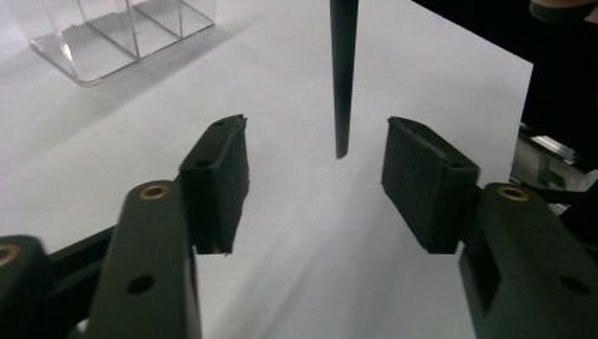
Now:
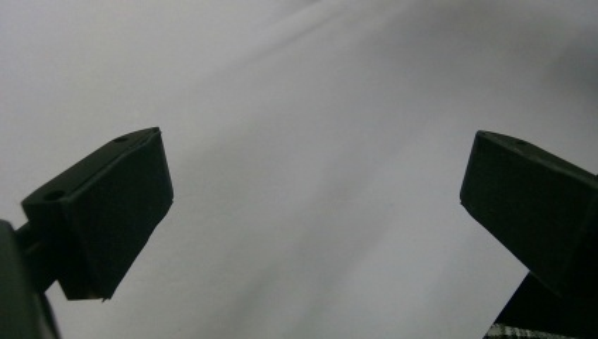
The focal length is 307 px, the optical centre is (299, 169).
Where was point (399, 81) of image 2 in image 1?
[224, 259]
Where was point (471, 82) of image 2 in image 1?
[323, 240]
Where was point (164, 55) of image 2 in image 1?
out of view
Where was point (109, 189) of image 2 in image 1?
on the gripper
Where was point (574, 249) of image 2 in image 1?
on the gripper
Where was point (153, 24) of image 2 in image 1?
out of view
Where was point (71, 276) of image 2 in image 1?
on the gripper
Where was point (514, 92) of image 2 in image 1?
[373, 247]
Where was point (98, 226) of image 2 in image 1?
on the gripper
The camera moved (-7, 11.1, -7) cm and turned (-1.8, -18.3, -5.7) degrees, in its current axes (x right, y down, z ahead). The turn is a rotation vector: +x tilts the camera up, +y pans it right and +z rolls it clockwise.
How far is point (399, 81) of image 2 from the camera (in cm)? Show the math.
Match in image 1: (224, 259)
Lens distortion: small
Without the rotation = (224, 259) rotated by (1.8, 18.3, 5.7) degrees = (316, 243)
Disparity in y = 243 - 81 = 162 px
Pixels from centre = 243 - 169 = 74 px
Depth = (focal length × move down - pixels from centre × move ahead) / disparity = (307 × 11.1 - 74 × (-7)) / 162 = (3407.7 - (-518)) / 162 = 3925.7 / 162 = 24.2 cm
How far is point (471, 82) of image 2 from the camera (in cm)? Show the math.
Match in image 1: (323, 240)
Lens distortion: small
Without the rotation = (323, 240) rotated by (1.8, 18.3, 5.7) degrees = (420, 242)
Disparity in y = 242 - 82 = 160 px
Pixels from centre = 242 - 169 = 73 px
Depth = (focal length × move down - pixels from centre × move ahead) / disparity = (307 × 11.1 - 73 × (-7)) / 160 = (3407.7 - (-511)) / 160 = 3918.7 / 160 = 24.5 cm
